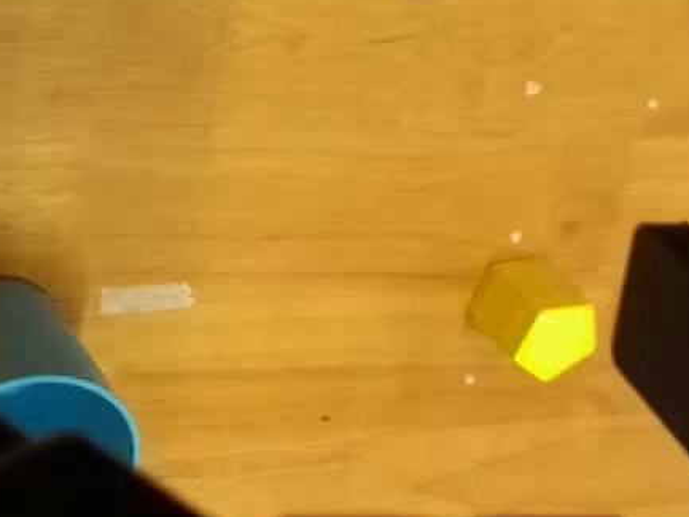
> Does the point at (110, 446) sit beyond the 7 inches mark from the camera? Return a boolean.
true
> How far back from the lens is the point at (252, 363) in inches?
about 20.6 inches
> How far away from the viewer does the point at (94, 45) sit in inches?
about 16.7 inches
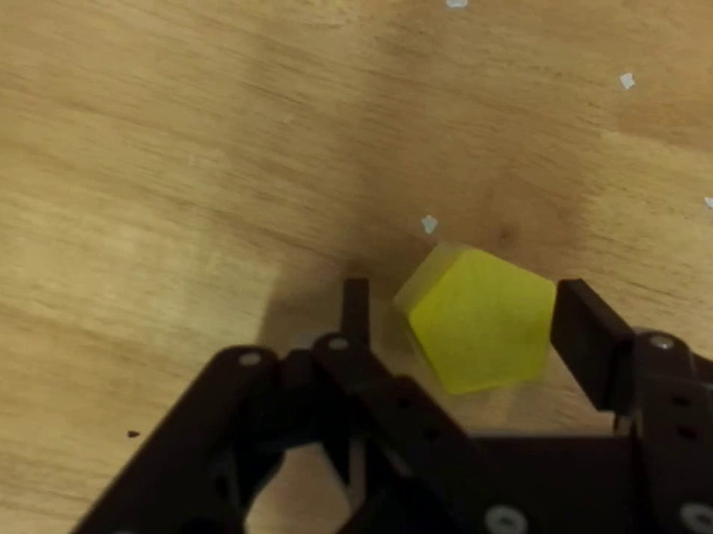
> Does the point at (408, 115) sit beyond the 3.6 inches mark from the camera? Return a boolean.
true
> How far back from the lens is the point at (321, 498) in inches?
about 7.9 inches
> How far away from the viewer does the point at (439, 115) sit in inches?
about 7.7 inches
